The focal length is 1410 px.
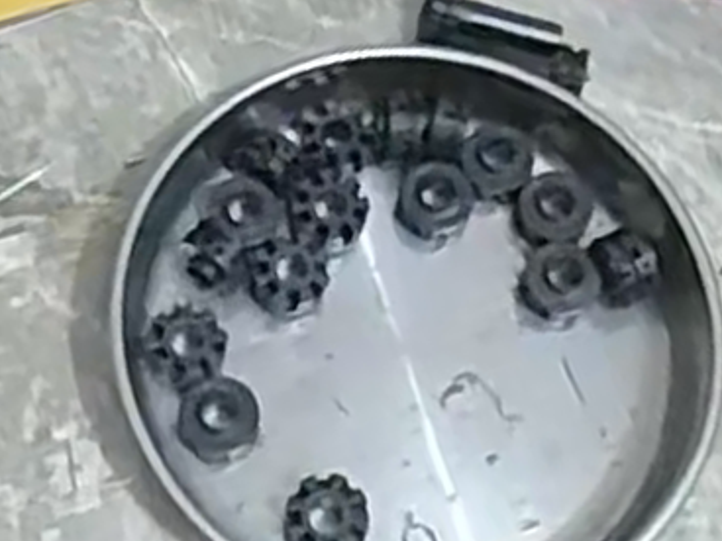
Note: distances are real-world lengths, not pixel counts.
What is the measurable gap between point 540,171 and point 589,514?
0.088m

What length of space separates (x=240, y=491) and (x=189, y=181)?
8.0 cm

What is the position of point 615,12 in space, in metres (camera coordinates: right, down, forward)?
(0.072, -0.073, 0.402)

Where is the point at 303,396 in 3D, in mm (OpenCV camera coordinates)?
(-14, 31, 348)

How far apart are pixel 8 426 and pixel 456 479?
0.109m

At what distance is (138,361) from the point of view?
0.342m

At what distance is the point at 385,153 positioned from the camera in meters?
0.365

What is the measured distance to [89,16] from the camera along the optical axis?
386mm

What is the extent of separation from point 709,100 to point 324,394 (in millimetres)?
139

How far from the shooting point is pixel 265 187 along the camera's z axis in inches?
14.13

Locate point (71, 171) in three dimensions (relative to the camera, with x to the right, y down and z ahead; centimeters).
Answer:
(-7.6, -2.6, 36.7)

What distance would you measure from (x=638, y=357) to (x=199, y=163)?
0.122 m

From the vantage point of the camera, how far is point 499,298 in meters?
0.364

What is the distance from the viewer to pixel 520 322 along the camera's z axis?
36.3 cm

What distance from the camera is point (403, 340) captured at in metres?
0.357

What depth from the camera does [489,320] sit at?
362 mm

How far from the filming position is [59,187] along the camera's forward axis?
14.40 inches
